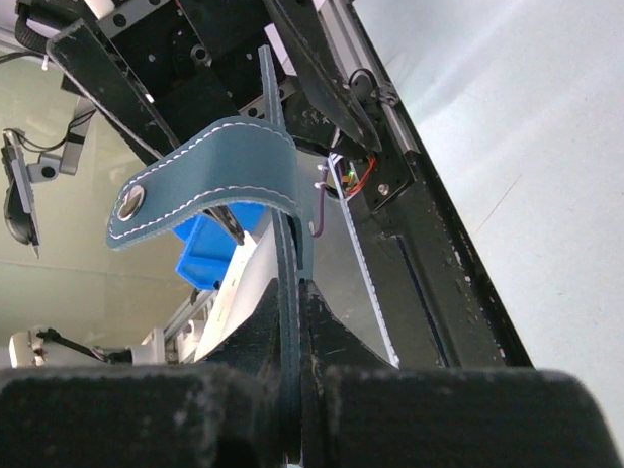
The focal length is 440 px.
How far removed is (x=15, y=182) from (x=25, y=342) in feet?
1.212

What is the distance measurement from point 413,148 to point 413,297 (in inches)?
7.04

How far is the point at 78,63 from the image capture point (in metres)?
0.189

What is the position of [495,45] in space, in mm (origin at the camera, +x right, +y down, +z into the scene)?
(190, -195, 455)

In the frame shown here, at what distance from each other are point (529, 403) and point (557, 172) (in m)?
0.409

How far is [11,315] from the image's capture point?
172.5 centimetres

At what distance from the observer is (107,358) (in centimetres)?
97.9

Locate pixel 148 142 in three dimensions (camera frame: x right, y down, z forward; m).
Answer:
(-0.078, -0.044, 0.203)

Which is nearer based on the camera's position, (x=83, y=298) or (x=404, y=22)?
(x=404, y=22)

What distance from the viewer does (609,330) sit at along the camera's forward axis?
33.5cm

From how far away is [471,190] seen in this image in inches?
17.76

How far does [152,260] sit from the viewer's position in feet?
5.768

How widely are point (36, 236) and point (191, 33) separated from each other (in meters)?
0.583

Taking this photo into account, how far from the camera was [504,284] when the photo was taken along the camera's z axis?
16.02 inches

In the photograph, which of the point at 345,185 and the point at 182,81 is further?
the point at 345,185

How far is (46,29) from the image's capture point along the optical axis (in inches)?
10.47

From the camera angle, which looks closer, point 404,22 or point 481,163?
point 481,163

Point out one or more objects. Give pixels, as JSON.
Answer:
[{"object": "flat blue folding card holder", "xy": [280, 139]}, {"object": "curved blue strap", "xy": [208, 171]}]
